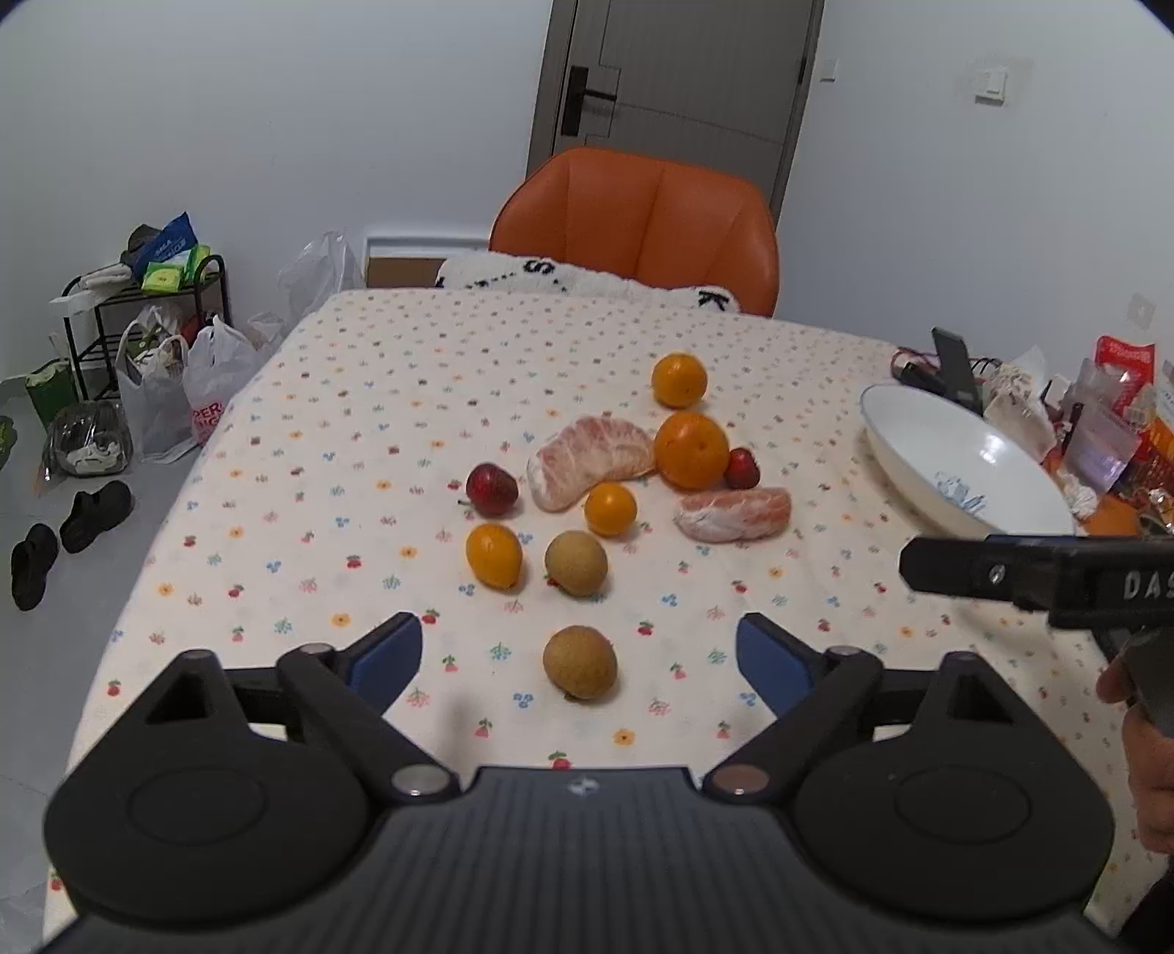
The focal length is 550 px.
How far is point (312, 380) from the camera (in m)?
0.347
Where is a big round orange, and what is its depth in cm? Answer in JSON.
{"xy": [690, 448], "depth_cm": 28.9}
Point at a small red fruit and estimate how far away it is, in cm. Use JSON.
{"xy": [491, 488], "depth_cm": 25.6}
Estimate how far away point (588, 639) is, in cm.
19.0
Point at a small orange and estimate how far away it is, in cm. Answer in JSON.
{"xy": [679, 376], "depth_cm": 36.6}
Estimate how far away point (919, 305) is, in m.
1.115
